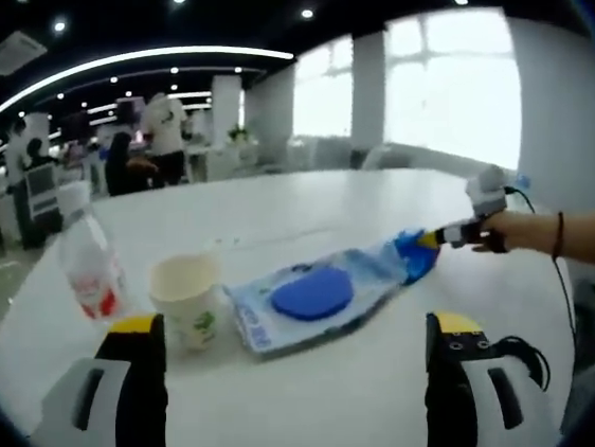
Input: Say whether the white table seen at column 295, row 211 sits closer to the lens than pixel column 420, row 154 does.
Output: yes
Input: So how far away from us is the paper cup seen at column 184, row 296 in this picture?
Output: Looking through the camera, the paper cup seen at column 184, row 296 is about 15.4 cm away.
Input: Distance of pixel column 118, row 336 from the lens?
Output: From the lens, pixel column 118, row 336 is about 6.3 cm away.
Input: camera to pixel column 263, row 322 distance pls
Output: The camera's distance to pixel column 263, row 322 comes out to 21.9 cm.
